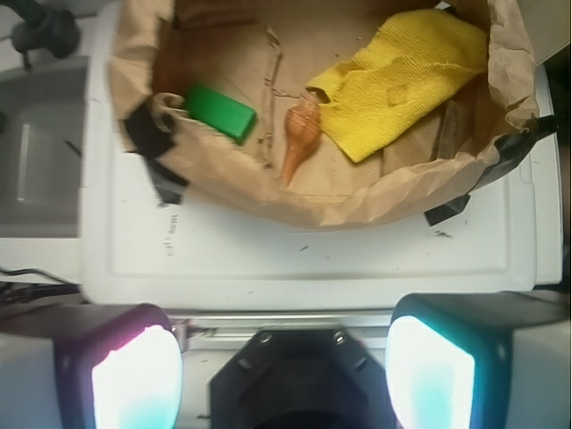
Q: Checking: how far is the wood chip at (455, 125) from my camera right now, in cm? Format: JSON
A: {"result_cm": 24.6}
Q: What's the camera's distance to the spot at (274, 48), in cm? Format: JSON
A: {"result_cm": 26.9}
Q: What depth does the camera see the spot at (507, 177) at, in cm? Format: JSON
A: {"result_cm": 26.4}
